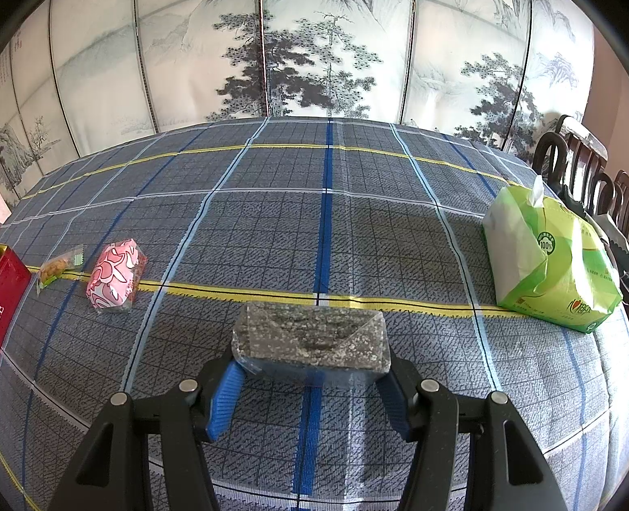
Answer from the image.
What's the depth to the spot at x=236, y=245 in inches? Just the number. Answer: 7
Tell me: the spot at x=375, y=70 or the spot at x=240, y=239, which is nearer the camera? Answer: spot at x=240, y=239
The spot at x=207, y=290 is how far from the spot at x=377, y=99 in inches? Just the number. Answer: 35
